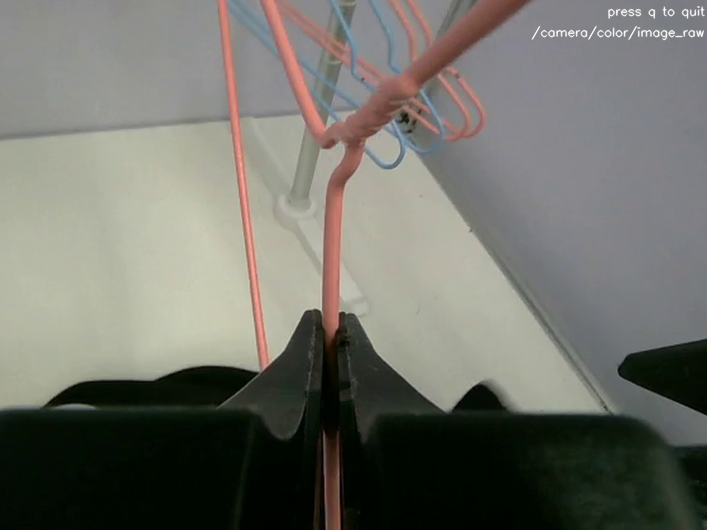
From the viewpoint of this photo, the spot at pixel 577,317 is 76 centimetres away.
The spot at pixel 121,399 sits 47 centimetres from the camera.
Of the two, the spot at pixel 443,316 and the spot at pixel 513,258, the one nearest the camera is the spot at pixel 443,316.
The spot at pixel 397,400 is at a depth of 8 centimetres.
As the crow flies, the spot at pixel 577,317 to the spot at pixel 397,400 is 76 centimetres.
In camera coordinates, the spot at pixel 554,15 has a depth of 69 centimetres.
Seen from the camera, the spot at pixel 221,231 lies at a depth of 65 centimetres.
